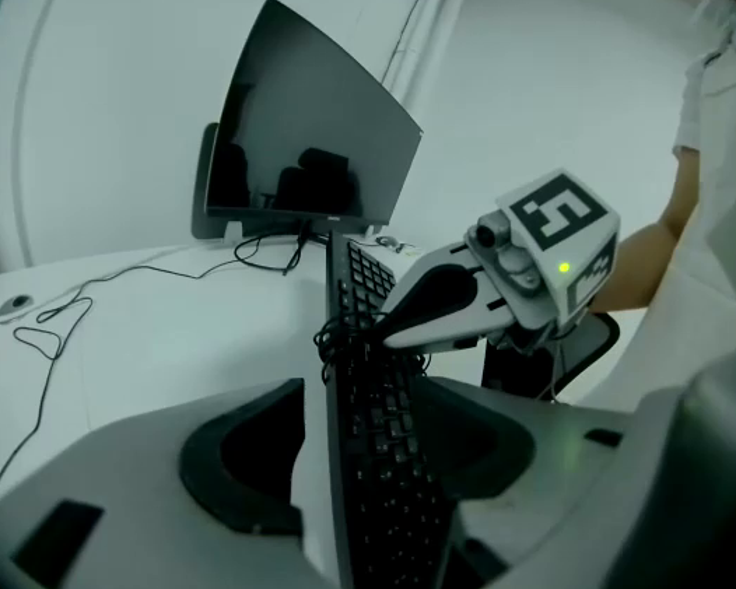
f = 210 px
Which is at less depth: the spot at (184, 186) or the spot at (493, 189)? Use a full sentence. Comparing the spot at (184, 186) with the spot at (493, 189), the nearer to the camera is the spot at (184, 186).
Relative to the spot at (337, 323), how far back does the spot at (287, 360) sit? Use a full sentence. Subtracting the depth of the spot at (337, 323) from that of the spot at (287, 360) gives 8.2 centimeters.
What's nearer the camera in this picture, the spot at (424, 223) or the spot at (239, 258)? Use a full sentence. When the spot at (424, 223) and the spot at (239, 258) are compared by distance to the camera, the closer is the spot at (239, 258).
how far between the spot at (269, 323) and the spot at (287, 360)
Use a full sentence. The segment joining the spot at (269, 323) and the spot at (287, 360) has a length of 7.0 centimeters.
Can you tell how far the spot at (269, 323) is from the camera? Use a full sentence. In this image, the depth of the spot at (269, 323) is roughly 29.3 centimeters.
